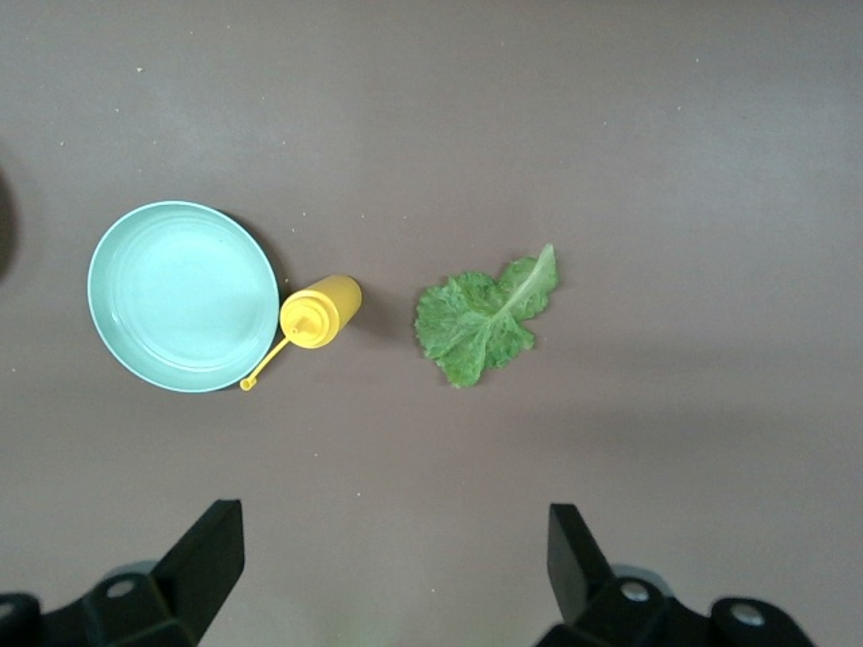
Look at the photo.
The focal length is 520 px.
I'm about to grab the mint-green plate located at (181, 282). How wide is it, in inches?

7.8

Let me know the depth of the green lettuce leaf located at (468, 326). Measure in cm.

54.0

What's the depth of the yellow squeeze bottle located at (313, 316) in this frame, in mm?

403

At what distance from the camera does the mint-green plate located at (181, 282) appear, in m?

0.549

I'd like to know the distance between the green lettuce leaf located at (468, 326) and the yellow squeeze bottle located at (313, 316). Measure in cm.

18.7

